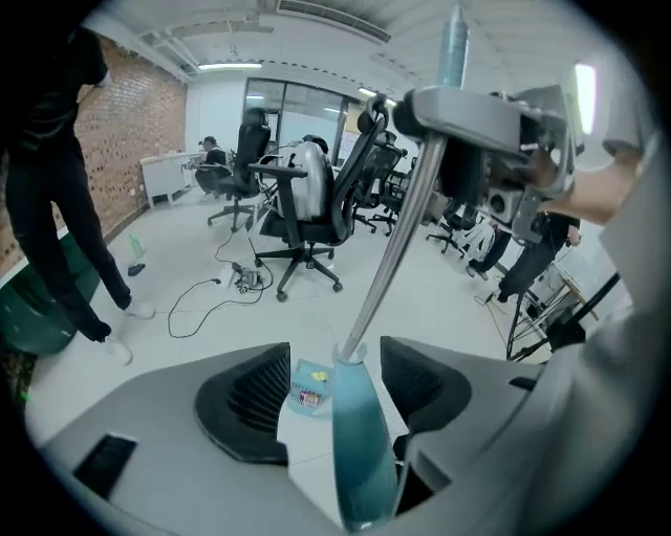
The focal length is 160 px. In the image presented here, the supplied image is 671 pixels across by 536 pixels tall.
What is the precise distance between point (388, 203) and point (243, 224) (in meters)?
1.762

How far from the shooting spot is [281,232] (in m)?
0.760

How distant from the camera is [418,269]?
1568 mm

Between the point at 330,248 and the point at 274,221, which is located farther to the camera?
the point at 330,248

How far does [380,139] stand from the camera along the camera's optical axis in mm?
1273

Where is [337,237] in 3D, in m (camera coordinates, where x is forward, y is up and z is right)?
(0.838, 0.146, -0.004)

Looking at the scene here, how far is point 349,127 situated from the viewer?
3.647 m

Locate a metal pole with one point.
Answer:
(393, 246)

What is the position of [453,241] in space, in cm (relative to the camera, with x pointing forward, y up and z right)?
(225.5, 37.9, 190.1)

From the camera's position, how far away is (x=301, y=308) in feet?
3.035

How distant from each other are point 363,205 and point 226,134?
147.67 inches

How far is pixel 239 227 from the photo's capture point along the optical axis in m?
1.505

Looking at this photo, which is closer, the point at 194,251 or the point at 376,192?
the point at 194,251

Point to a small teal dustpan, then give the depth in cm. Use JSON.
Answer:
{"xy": [306, 379], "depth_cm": 60.0}

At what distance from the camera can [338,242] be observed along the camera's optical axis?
94.9 cm

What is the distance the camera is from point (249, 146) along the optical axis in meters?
1.096

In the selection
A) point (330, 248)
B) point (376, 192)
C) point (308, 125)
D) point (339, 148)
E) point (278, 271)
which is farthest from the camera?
point (339, 148)

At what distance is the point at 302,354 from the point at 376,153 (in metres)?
1.794

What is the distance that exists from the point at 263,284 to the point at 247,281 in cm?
12.0
